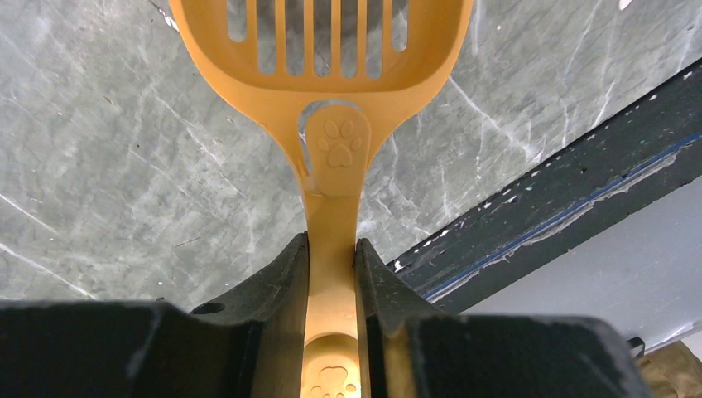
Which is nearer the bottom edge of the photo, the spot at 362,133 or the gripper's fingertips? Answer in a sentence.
The gripper's fingertips are nearer the bottom of the photo than the spot at 362,133.
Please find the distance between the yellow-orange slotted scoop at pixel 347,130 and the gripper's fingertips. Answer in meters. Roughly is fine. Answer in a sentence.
From the fingertips, the distance to the yellow-orange slotted scoop at pixel 347,130 comes to 0.05 m.
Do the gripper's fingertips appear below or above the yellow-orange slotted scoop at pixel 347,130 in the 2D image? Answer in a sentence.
The gripper's fingertips appear below the yellow-orange slotted scoop at pixel 347,130 in the 2D image.
